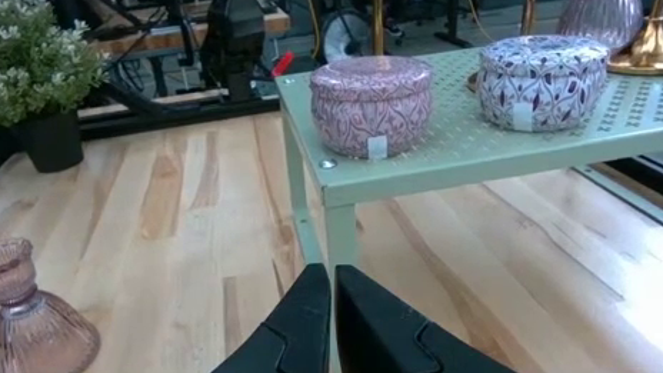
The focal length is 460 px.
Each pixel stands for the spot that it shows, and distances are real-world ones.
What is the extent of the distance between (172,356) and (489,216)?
0.29m

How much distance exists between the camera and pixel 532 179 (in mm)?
487

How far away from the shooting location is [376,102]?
220 mm

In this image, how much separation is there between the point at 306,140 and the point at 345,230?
0.06 metres

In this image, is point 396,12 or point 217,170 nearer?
point 217,170

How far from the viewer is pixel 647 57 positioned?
327 millimetres

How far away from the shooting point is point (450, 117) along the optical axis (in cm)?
28.5

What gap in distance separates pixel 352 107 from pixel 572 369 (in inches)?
8.14

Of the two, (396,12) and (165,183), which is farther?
(396,12)

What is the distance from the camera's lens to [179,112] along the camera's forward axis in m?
0.70

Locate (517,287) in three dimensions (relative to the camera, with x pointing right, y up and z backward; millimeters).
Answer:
(135, -74, -347)

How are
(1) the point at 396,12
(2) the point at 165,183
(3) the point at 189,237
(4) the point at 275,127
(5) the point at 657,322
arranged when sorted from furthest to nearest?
(1) the point at 396,12 → (4) the point at 275,127 → (2) the point at 165,183 → (3) the point at 189,237 → (5) the point at 657,322

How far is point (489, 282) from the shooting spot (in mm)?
355

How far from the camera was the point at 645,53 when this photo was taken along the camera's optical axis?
0.33 meters

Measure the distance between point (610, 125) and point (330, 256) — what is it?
6.39 inches

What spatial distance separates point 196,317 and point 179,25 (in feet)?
4.82

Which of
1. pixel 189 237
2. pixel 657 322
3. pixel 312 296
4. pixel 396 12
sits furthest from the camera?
pixel 396 12

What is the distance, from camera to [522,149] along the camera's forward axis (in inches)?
9.45

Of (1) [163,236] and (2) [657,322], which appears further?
(1) [163,236]

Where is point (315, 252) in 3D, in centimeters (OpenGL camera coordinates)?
(-1.5, -5.7, -39.9)

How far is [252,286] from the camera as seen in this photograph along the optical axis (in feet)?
1.21

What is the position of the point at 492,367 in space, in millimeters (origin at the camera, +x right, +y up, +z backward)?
(21, -24, -63)

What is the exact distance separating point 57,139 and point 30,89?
0.265 feet
